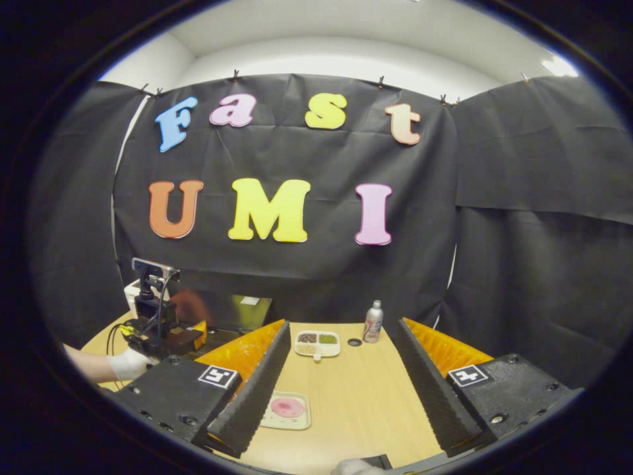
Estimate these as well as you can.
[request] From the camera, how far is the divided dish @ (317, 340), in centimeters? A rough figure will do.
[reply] Estimated at 69 centimeters.
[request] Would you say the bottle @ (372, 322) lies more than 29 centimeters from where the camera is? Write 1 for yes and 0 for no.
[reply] 1
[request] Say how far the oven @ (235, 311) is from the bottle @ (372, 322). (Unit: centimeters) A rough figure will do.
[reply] I'd say 47 centimeters.
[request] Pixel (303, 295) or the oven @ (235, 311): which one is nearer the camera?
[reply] That's the oven @ (235, 311).
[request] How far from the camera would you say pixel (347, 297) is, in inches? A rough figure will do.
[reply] Close to 36 inches.
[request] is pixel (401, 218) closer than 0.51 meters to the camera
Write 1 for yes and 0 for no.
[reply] 0
